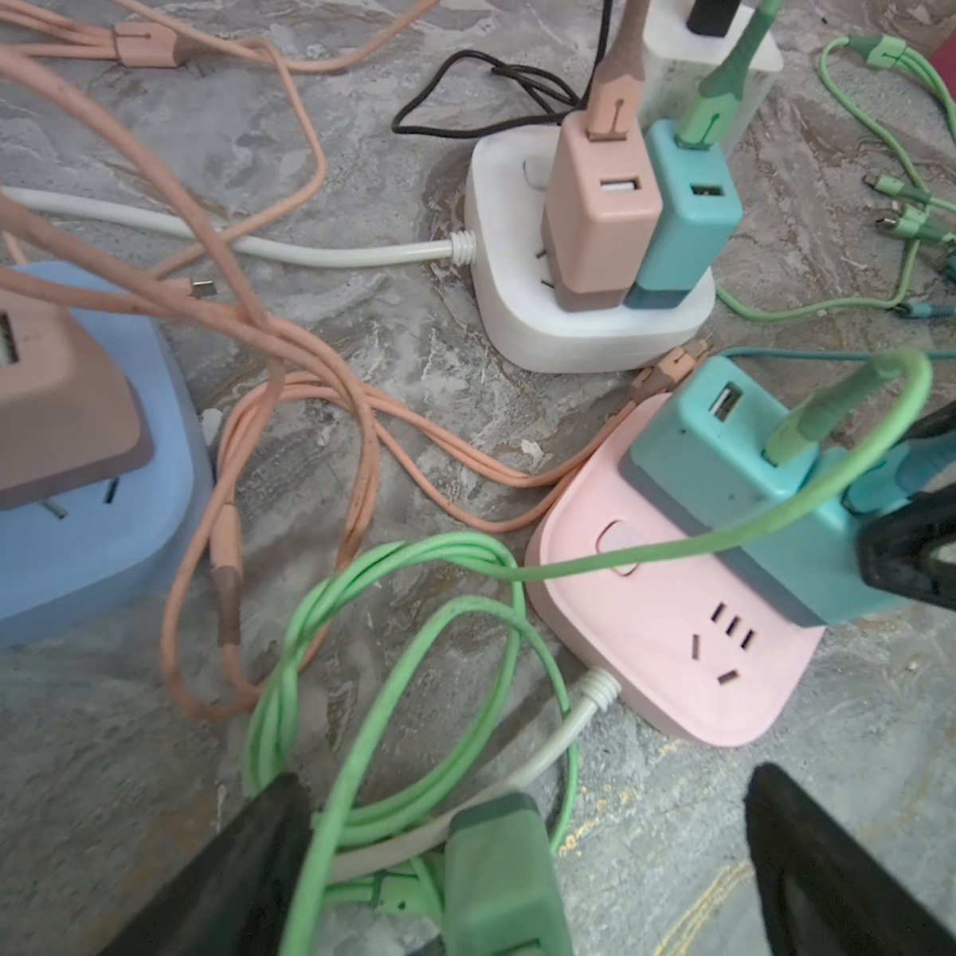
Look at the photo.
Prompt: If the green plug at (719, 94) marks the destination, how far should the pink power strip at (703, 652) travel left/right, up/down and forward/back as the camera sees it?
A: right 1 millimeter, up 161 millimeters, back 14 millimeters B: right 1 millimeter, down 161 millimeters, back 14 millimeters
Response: A

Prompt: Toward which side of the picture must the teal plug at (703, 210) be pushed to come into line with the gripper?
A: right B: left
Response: B

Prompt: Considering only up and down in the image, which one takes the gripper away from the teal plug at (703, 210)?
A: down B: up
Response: A

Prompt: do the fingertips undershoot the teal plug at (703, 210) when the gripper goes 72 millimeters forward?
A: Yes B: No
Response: A

